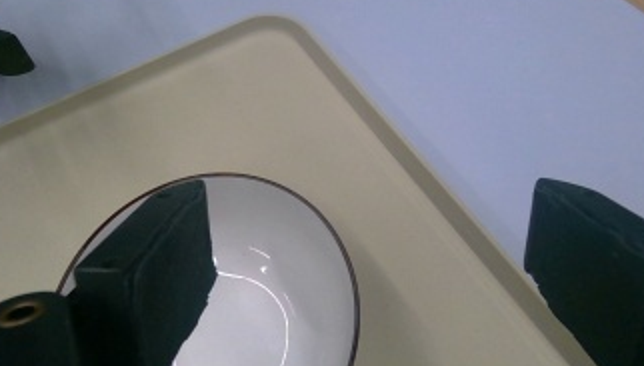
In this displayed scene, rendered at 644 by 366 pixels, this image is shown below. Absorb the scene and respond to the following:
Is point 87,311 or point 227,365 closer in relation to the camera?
point 87,311

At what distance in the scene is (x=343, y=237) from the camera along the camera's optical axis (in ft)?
0.779

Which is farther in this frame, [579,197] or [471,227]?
[471,227]

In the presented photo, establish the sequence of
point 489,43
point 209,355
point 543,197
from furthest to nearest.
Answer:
point 489,43, point 209,355, point 543,197

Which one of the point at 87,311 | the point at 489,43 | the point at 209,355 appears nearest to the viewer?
the point at 87,311

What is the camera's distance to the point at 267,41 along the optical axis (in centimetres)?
30.9

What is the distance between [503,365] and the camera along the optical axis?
0.203 meters

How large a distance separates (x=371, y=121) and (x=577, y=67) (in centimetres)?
15.1

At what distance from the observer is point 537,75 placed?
0.288 metres

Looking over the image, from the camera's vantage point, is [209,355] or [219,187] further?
[209,355]

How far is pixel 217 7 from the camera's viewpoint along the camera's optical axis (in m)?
0.331

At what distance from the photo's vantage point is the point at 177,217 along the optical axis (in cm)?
7.8

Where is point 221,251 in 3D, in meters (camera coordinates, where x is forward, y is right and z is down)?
(0.218, -0.050, 0.034)

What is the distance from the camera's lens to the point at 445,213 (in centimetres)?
23.8

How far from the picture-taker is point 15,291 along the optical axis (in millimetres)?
229

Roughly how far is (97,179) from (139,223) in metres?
0.211

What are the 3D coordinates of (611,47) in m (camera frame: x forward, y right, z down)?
(0.298, 0.203, -0.095)

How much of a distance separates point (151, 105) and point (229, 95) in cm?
5.1

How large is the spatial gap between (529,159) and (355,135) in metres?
0.106

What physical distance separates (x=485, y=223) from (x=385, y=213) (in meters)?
0.056

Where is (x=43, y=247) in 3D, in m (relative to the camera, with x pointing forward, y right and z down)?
(0.240, -0.154, 0.035)

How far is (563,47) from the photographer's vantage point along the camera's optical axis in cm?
30.0

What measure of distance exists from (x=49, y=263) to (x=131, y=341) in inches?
8.24
